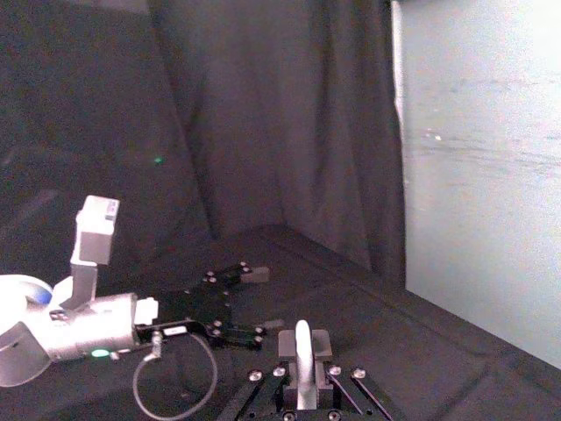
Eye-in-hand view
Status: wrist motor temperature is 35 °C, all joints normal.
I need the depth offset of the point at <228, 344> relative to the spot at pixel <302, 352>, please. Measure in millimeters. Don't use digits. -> Two hundred nine millimetres
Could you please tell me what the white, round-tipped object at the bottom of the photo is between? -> It is between the fingers of the gripper at the bottom of the photo.
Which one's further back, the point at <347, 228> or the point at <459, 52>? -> The point at <347, 228>
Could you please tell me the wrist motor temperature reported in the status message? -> The reported wrist motor temperature is 35 °C.
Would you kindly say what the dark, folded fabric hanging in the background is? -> A black curtain
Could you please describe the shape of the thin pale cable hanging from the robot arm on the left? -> The cable curves into a rounded, U-like loop.
